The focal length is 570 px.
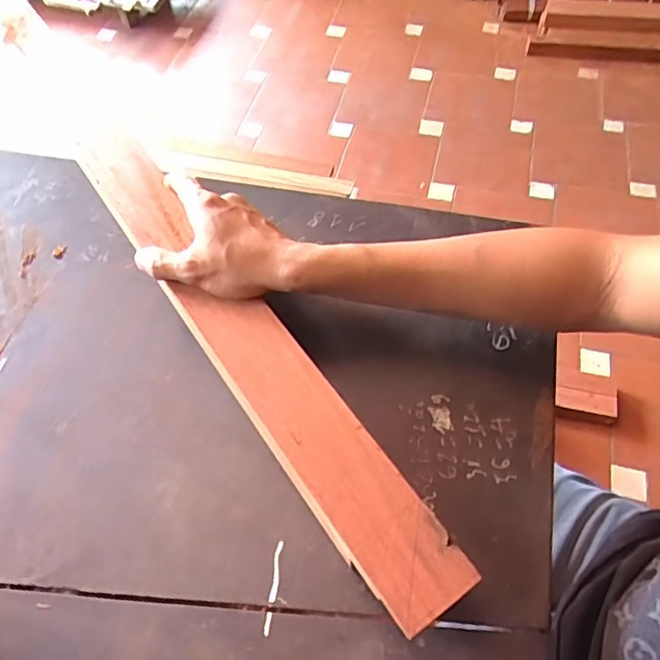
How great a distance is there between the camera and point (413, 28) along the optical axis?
7.200 feet

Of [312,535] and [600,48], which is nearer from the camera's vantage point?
[312,535]

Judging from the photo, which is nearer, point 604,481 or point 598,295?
point 598,295

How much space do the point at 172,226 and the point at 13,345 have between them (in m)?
0.171

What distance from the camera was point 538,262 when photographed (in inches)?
15.86

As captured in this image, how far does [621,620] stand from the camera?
0.382 meters

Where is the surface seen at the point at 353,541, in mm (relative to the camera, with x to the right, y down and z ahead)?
(14, 130, 346)

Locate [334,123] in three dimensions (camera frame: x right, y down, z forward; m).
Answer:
(0.014, -0.672, 1.856)

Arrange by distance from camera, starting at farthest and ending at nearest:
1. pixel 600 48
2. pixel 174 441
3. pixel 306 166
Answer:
pixel 600 48, pixel 306 166, pixel 174 441

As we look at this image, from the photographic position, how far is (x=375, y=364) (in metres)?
0.477

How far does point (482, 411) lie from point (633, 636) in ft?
0.579

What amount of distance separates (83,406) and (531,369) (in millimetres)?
365

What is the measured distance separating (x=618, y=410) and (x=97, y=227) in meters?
1.227

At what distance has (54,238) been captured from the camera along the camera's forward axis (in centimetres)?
55.8

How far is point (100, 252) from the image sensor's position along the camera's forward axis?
0.549 meters

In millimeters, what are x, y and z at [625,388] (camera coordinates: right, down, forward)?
(704, 138, 1328)

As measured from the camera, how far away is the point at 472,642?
0.359 m

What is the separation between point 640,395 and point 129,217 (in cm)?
126.1

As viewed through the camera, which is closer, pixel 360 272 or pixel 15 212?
pixel 360 272

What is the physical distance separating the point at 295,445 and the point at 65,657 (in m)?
0.198

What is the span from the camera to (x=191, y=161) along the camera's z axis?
5.202ft

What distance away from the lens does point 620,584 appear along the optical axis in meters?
0.438

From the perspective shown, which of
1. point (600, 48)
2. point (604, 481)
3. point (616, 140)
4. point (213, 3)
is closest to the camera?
point (604, 481)
